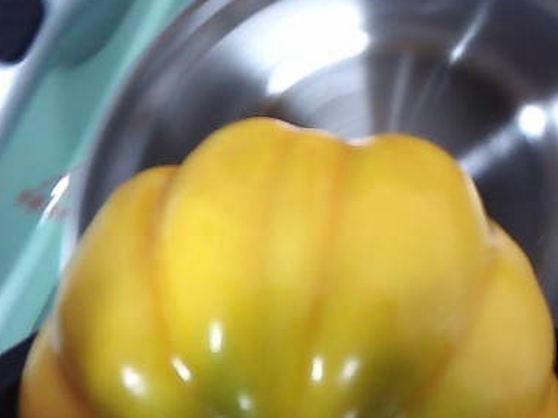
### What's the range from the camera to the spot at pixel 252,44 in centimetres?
Around 16.4 centimeters.

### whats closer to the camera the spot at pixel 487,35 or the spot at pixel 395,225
The spot at pixel 395,225.

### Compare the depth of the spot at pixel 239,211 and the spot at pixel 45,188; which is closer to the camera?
The spot at pixel 239,211.

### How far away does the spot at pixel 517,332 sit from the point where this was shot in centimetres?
Around 7.8 centimeters.

